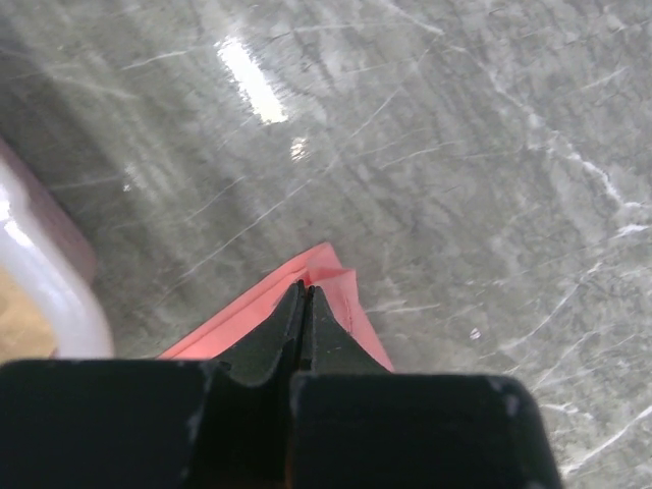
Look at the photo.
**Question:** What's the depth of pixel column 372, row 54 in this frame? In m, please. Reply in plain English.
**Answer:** From the viewpoint of this photo, pixel column 372, row 54 is 0.203 m away.

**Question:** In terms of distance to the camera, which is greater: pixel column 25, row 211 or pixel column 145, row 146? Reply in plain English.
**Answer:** Out of pixel column 25, row 211 and pixel column 145, row 146, the one further from the camera is pixel column 145, row 146.

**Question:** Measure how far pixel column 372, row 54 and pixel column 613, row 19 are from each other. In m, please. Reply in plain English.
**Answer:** The direct distance between pixel column 372, row 54 and pixel column 613, row 19 works out to 0.137 m.

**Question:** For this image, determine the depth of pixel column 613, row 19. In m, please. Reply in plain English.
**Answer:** The estimated depth of pixel column 613, row 19 from the camera is 0.217 m.

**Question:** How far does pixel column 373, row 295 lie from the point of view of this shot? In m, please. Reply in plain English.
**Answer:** Pixel column 373, row 295 lies at roughly 0.236 m from the camera.

